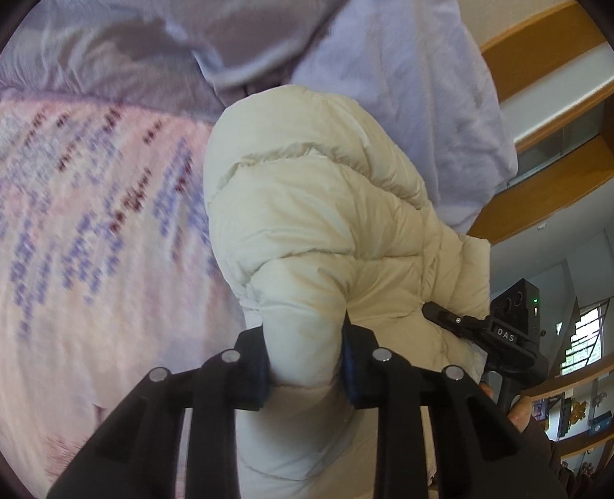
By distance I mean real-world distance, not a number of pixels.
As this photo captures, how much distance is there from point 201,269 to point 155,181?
0.093 meters

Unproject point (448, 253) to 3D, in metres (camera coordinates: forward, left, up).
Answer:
(0.201, -0.132, -0.004)

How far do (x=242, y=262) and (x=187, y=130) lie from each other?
0.212m

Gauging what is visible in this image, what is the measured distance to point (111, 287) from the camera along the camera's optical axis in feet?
0.428

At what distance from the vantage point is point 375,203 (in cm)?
12.9

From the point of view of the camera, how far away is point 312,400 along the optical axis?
3.28 inches

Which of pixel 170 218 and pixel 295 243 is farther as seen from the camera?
pixel 170 218

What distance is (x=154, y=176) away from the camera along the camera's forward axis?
0.182 metres

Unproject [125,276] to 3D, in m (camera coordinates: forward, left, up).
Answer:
(0.141, 0.132, -0.019)

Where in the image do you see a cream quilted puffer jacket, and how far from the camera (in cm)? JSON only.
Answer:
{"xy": [316, 214], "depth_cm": 10.0}

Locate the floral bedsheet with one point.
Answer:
(90,230)

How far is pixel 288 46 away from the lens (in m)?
0.196

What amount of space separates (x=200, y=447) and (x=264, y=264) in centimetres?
7.0

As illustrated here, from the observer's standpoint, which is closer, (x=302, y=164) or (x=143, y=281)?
(x=302, y=164)

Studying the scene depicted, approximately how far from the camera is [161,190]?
0.183 metres

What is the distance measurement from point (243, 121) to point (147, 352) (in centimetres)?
16.2

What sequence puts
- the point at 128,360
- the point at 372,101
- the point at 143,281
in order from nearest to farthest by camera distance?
1. the point at 128,360
2. the point at 143,281
3. the point at 372,101

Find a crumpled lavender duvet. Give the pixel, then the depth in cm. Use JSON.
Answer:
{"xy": [348, 51], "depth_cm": 19.6}

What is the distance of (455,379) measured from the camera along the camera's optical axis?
60 mm

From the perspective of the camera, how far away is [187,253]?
0.589ft
